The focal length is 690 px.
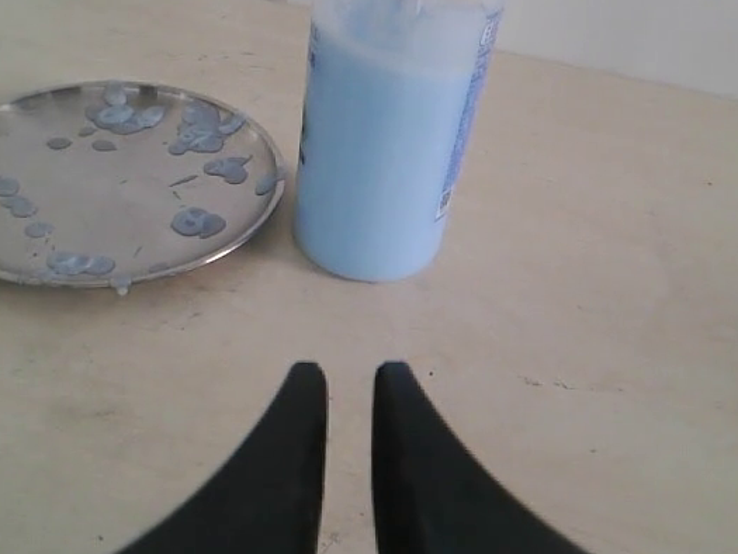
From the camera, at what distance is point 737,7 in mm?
572

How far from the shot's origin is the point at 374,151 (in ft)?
1.060

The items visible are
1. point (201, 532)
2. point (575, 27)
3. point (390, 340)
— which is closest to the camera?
point (201, 532)

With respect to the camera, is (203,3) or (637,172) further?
(203,3)

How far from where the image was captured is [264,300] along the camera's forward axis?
36.2 cm

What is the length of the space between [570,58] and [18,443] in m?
0.548

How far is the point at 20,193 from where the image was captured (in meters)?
0.394

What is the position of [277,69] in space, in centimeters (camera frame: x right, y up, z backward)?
(-7.5, 17.0, -55.8)

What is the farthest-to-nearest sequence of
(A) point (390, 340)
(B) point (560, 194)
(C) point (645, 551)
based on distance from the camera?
1. (B) point (560, 194)
2. (A) point (390, 340)
3. (C) point (645, 551)

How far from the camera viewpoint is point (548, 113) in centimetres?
56.4

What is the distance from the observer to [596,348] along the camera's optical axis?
37.1cm

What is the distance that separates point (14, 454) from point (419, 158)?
0.698 feet

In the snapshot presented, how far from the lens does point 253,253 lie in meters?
0.388

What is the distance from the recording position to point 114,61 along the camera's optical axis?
532 mm

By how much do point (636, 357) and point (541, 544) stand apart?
1.060ft

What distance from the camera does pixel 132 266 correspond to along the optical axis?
364mm

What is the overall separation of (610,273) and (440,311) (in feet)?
0.382

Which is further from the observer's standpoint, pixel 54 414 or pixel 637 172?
pixel 637 172

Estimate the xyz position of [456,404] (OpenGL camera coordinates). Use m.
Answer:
(0.041, -0.059, -0.330)

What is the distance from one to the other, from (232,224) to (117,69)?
211mm

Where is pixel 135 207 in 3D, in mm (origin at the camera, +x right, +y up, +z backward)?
(-136, 41, -401)

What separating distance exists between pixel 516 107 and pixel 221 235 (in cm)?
29.4
